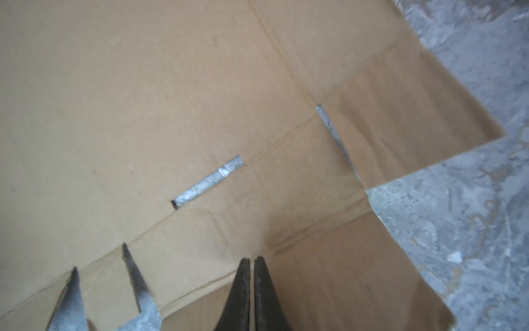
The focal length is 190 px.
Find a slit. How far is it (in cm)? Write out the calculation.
Location: (207, 182)
Opposite edges: (173, 206), (242, 159)
Span in pixels = sqrt((242 - 173)^2 + (206 - 159)^2) = 83 px
Actual span ≈ 5.7 cm
Depth = focal length * actual span / span in pixels = 190 * 5.7 / 83 = 13.0 cm
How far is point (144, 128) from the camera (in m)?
0.128
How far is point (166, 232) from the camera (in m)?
0.129
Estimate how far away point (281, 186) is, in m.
0.111
